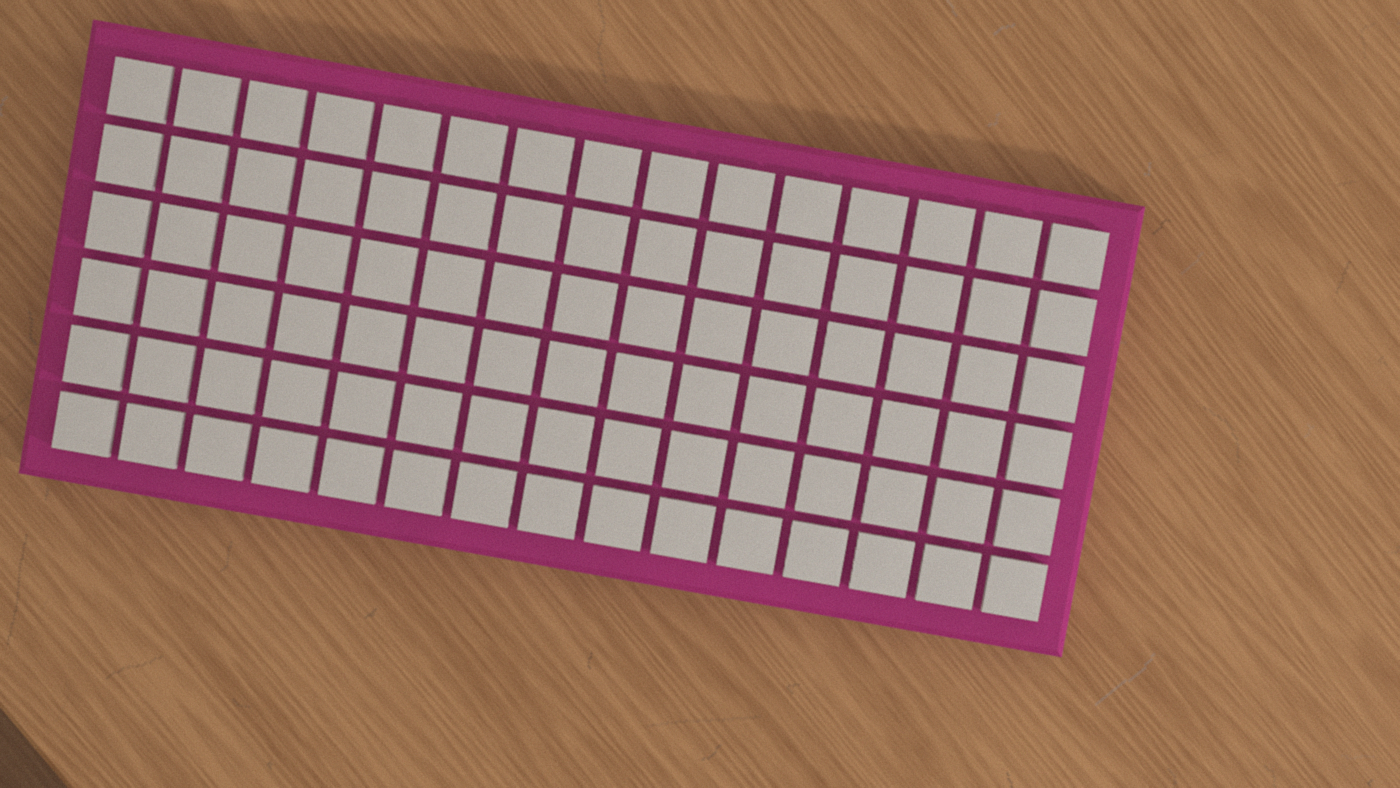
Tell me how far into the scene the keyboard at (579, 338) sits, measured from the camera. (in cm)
59.3
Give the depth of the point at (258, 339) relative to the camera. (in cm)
59.0
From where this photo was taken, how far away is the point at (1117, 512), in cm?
60.9
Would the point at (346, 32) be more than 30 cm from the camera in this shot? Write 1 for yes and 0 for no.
1
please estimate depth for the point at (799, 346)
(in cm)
59.0
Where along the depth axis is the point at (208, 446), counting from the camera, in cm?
59.2
